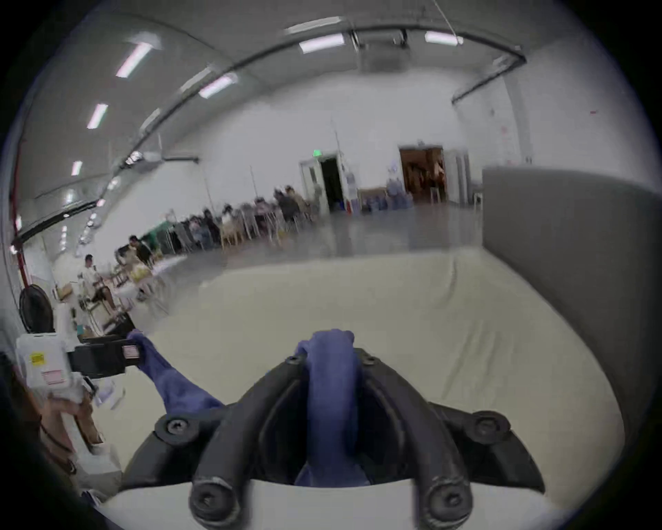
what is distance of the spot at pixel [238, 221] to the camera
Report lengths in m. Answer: 5.06 metres
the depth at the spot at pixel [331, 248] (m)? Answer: 3.43 metres
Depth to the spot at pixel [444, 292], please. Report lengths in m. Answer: 0.73 metres
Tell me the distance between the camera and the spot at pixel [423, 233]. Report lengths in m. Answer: 3.39 metres
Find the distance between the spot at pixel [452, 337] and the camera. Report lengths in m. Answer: 0.51 metres
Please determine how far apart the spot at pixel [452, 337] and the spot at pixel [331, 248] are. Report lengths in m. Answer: 2.99 metres
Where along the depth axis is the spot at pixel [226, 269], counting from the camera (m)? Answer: 3.37 metres
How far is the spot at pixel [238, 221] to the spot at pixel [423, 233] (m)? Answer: 4.70 metres
